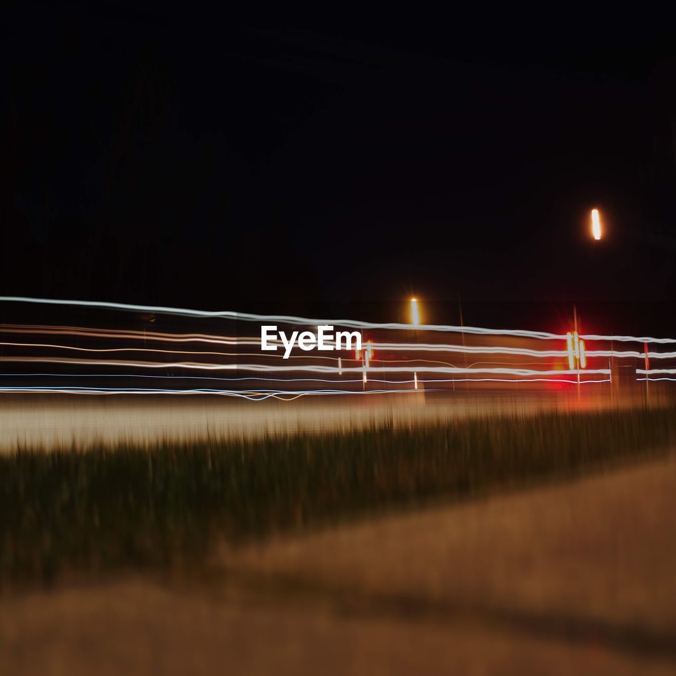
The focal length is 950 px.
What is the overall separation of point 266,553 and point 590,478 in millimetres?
4767

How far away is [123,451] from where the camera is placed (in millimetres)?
12078

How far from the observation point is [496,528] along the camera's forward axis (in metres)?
7.17

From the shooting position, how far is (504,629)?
15.0 ft

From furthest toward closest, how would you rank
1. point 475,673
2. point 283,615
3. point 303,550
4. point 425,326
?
point 425,326
point 303,550
point 283,615
point 475,673

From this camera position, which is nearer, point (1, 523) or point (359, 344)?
point (1, 523)

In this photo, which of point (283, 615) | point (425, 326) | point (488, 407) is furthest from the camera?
point (425, 326)

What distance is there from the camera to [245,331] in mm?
27797

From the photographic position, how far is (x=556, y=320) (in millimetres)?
64250

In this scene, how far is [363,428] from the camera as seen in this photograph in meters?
15.3

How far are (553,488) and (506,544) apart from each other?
282cm

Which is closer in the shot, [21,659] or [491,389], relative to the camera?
[21,659]

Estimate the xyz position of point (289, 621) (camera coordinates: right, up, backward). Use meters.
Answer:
(-0.24, -1.42, -4.77)

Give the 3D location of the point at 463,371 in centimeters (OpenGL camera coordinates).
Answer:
(417, -111, -3172)

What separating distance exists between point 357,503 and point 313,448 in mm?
3889

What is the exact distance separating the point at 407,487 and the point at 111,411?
1445 centimetres

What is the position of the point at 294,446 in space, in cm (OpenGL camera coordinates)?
(-58, -144, -1269)

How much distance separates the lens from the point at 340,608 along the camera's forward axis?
5012 millimetres

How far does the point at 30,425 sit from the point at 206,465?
31.5 feet

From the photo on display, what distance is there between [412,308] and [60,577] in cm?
4005

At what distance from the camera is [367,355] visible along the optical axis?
1200 inches

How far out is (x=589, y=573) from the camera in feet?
18.7

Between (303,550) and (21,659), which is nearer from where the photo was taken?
(21,659)
